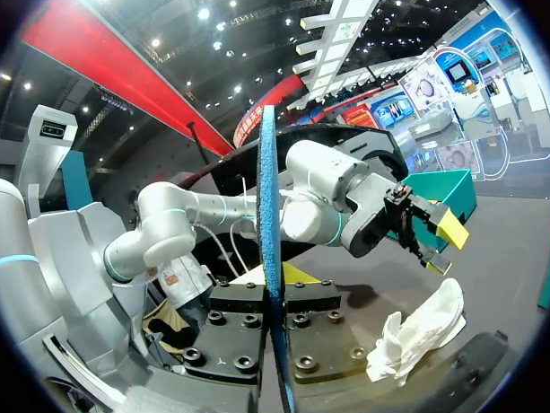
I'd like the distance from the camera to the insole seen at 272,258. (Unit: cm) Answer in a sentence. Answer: The camera is 9 cm from the insole seen at 272,258.
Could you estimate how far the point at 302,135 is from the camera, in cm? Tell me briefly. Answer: 261 cm or so.
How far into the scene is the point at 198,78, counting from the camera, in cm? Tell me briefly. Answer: 447 cm or so.
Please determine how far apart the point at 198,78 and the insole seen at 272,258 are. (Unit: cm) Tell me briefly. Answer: Straight line: 627 cm.
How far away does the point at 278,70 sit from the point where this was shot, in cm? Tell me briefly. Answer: 549 cm from the camera.
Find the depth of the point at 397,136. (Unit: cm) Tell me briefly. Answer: 518 cm or so.
